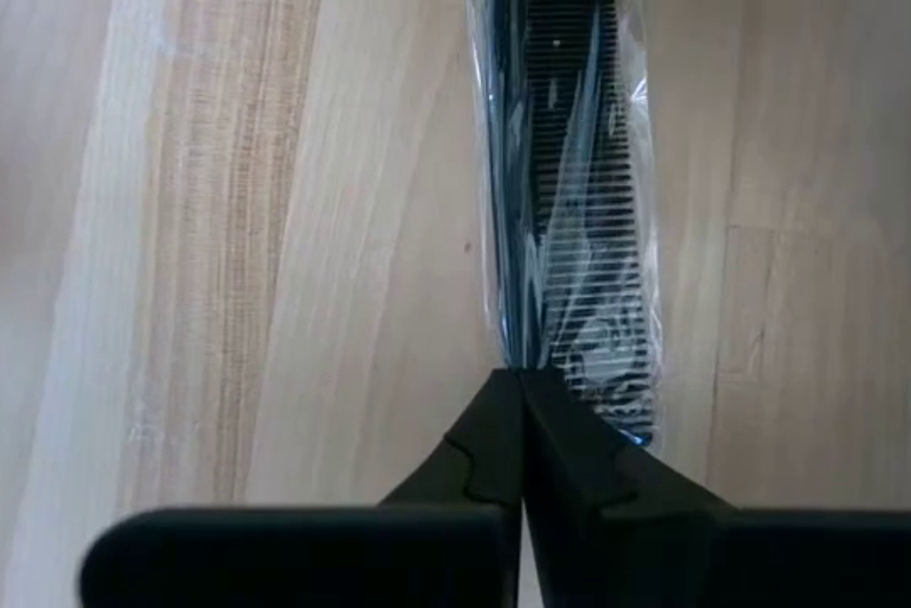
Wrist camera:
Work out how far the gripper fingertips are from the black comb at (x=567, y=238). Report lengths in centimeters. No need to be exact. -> 3 cm
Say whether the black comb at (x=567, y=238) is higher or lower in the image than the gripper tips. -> higher
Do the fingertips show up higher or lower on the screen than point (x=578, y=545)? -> higher
